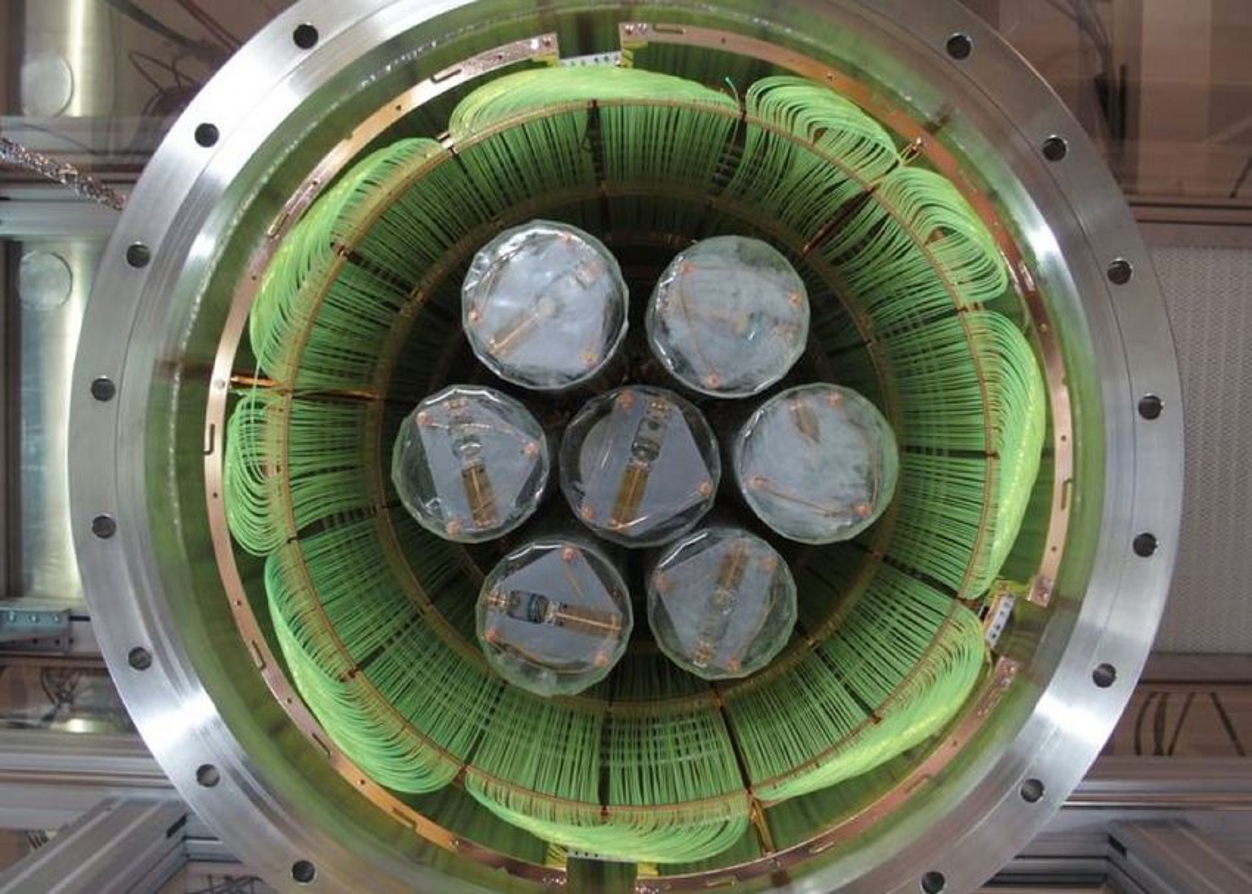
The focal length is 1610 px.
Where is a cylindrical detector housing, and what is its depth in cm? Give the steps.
Location: (545, 307)
Endpoints: (501, 233), (588, 380)
Span in the image = √((588 − 501)² + (380 − 233)²) = 171 px
Real span ≈ 10.4 cm
Distance from the camera = focal length × real span / span in the image = 1610 × 10.4 / 171 = 97.9 cm
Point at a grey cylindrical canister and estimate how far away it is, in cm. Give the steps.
Location: (554, 616)
Endpoints: (523, 688), (588, 539)
Span in the image = √((588 − 523)² + (688 − 539)²) = 163 px
Real span ≈ 10.1 cm
Distance from the camera = focal length × real span / span in the image = 1610 × 10.1 / 163 = 99.8 cm
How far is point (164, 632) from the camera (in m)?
1.002
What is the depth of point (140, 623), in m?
0.999
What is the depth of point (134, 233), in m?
0.992
